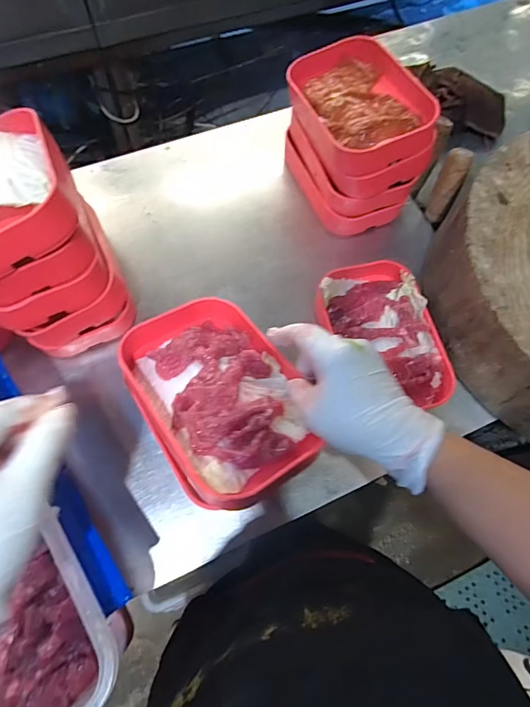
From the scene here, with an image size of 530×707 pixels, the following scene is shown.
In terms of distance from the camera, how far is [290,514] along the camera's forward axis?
45.7cm

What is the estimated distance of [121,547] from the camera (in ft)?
1.625

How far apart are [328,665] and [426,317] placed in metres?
0.383

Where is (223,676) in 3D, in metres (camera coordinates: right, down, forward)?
(-0.024, 0.186, 0.244)

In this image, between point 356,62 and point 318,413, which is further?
point 356,62

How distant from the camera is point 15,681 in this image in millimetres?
346

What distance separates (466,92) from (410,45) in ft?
0.607

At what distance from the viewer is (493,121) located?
0.654 m

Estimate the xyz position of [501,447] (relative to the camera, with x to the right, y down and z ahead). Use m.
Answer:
(0.383, 0.152, 0.687)

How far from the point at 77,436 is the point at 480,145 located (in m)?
0.727

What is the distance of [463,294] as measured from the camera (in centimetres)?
46.7

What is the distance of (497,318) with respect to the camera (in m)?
0.423

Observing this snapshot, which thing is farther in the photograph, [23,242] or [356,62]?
[356,62]

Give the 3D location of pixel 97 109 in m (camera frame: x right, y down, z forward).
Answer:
(-0.456, -0.664, 1.157)

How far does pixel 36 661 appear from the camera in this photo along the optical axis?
0.348m

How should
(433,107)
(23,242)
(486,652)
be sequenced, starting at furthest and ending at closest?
1. (433,107)
2. (23,242)
3. (486,652)

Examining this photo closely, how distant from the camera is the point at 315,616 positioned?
0.904 feet

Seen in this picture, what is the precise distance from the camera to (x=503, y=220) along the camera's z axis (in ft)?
1.526

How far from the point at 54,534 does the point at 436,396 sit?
0.410 meters

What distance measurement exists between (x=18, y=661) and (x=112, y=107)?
1.248 meters

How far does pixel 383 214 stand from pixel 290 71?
0.209 meters

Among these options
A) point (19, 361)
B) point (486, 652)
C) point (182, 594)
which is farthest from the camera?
point (182, 594)

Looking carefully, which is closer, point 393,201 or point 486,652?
point 486,652
